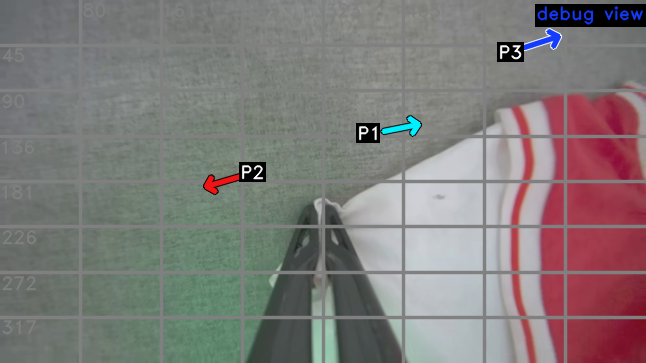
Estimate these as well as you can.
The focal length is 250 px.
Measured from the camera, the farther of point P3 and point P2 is point P3.
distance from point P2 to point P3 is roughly 20.3 cm
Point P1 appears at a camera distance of 12.0 cm.
